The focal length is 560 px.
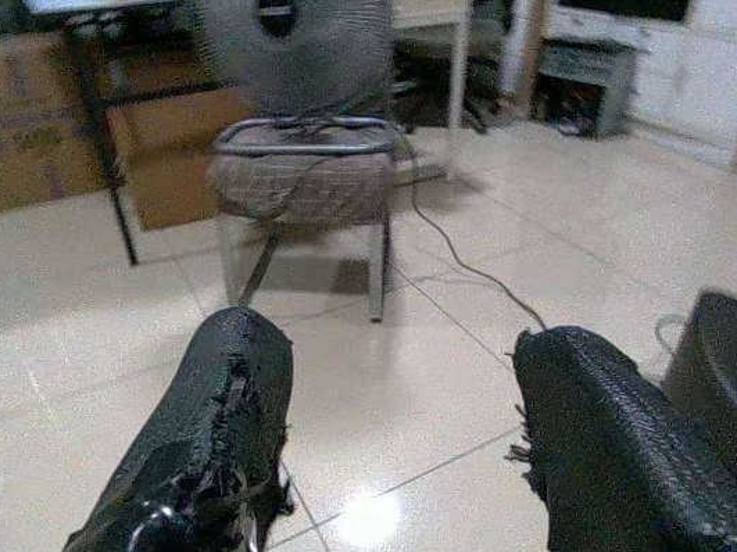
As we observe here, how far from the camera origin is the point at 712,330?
35.58 inches

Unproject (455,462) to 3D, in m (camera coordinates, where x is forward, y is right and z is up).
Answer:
(1.054, 0.163, -0.351)

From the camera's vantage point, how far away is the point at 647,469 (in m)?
0.063

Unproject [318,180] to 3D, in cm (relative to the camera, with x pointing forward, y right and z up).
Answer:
(118.1, -10.5, 19.7)

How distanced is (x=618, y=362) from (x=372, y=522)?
971 millimetres

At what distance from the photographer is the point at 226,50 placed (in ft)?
3.969

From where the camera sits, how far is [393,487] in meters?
1.015

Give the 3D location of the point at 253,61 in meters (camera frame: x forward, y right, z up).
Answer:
(1.202, -0.244, 0.452)

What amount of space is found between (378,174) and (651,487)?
113.8 cm

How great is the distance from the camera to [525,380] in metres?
0.100

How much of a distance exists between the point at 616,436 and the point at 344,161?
45.75 inches

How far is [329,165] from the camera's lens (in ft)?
3.900

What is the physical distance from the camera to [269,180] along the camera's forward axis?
119.0 centimetres

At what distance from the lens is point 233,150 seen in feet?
4.077

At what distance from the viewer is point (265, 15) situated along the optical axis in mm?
1134
